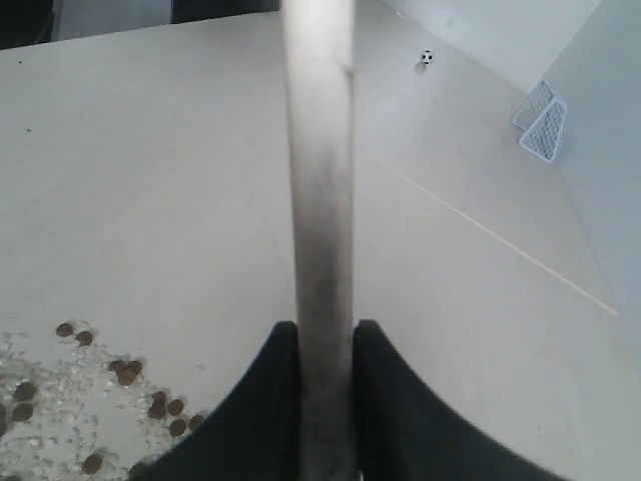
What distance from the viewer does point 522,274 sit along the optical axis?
22.98 inches

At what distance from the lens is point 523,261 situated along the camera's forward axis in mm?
612

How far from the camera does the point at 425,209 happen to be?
0.591 meters

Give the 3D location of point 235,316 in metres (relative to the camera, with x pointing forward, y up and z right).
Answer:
(0.322, -0.062, -0.054)

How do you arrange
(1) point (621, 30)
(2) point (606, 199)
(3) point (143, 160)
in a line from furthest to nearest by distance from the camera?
(1) point (621, 30), (2) point (606, 199), (3) point (143, 160)

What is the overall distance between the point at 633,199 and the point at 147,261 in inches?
27.97

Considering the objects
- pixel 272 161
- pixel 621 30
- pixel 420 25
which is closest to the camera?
pixel 272 161

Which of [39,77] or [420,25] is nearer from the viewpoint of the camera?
[39,77]

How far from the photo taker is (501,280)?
0.545 meters

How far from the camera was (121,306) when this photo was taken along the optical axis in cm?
28.7

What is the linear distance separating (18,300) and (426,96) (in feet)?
2.864

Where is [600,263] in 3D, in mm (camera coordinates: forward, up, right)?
(727, -61, 410)

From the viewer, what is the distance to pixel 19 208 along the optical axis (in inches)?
12.06

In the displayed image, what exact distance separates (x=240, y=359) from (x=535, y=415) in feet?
0.821

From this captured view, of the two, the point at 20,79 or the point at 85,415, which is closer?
the point at 85,415

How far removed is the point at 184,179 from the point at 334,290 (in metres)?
0.342

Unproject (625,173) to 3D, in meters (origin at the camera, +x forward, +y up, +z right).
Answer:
(0.794, 0.076, 0.488)

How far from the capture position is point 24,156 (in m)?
0.343

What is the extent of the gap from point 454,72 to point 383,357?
1.356m

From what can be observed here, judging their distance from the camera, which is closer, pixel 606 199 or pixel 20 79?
pixel 20 79

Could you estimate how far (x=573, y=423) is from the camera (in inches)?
16.25

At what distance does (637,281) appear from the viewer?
63.4cm

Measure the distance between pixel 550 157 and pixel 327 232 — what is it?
113.1 centimetres
